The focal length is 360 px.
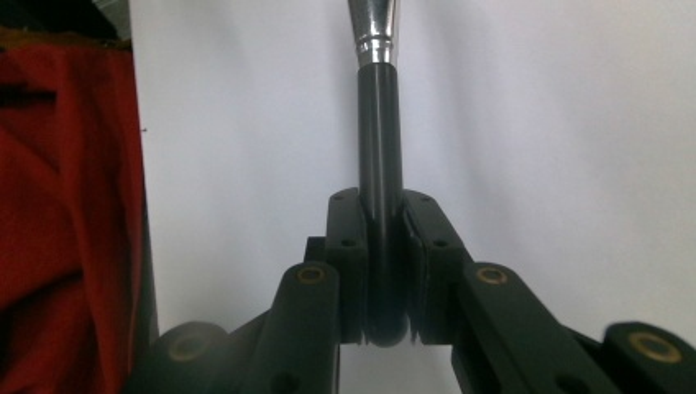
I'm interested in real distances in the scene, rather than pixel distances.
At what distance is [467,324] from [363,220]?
0.109ft

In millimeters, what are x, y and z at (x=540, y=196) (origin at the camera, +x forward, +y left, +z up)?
(134, -73, 0)

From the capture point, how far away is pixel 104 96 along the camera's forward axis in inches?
9.90

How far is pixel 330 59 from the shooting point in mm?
167

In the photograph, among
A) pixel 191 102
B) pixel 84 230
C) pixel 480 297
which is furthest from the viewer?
pixel 84 230

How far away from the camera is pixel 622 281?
0.12 m

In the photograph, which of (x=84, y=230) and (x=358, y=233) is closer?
(x=358, y=233)

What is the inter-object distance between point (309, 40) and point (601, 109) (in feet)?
0.42

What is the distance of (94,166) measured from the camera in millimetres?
220

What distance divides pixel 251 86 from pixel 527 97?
0.12 m

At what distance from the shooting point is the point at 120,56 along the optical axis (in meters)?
0.29

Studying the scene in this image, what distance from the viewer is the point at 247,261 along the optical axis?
0.500ft

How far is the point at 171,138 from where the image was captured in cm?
17.5

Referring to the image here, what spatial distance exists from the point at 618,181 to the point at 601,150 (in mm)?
13

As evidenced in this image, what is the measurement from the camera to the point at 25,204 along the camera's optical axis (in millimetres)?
205

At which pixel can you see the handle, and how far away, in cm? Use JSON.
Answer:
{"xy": [378, 123], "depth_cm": 8.7}

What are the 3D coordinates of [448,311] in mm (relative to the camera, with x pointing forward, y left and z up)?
(72, -21, -23)

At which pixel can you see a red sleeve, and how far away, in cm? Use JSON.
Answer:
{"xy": [66, 204], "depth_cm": 21.1}

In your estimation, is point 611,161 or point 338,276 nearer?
point 338,276
